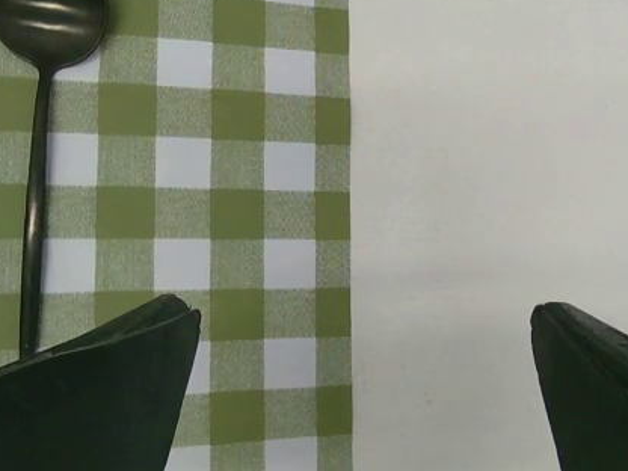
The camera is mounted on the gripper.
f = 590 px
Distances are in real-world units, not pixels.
The distance from pixel x=556, y=68 to pixel x=388, y=408 is 212 mm.
In the comparison between pixel x=603, y=14 and pixel x=275, y=302, the closer to the camera is pixel x=275, y=302.
The distance between the camera and pixel x=535, y=429 comes out to 309 mm.
The depth of pixel x=556, y=68 is 328 mm.
A straight line from pixel x=603, y=14 to pixel x=150, y=168 would be 273 mm long.
